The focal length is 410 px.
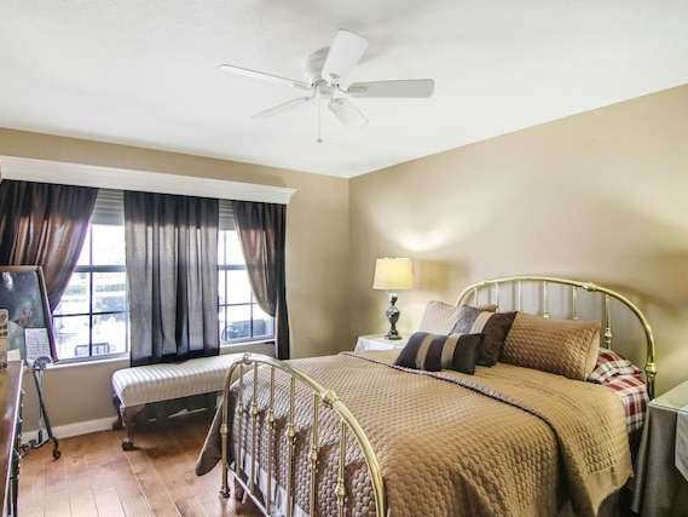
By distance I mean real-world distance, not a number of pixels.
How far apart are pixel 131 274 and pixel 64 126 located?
123cm

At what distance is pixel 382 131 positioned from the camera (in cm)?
323

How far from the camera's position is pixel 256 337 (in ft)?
14.3

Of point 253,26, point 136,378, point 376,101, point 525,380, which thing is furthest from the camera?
point 136,378

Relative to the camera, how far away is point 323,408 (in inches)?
69.6

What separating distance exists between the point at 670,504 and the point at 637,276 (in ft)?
4.11

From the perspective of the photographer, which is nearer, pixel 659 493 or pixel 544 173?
pixel 659 493

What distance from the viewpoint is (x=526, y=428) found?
168 cm

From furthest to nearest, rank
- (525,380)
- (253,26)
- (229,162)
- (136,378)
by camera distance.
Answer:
(229,162), (136,378), (525,380), (253,26)

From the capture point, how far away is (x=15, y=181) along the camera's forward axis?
3.03 metres

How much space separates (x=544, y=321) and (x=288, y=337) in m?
2.54

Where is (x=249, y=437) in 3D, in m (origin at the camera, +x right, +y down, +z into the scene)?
(-0.51, 0.96, 2.21)

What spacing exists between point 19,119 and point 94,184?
25.9 inches

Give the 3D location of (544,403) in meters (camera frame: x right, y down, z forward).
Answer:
(0.89, 0.65, 1.88)

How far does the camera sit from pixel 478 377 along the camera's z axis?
91.9 inches

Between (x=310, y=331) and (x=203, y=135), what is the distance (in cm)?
236

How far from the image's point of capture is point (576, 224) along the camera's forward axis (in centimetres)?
290

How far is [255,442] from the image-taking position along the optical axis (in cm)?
210

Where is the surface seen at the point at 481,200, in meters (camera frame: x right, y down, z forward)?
(1.14, -0.48, 3.48)

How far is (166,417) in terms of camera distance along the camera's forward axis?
3.59 meters

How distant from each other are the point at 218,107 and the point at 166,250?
1.53 m

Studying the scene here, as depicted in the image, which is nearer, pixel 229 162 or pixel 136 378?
pixel 136 378
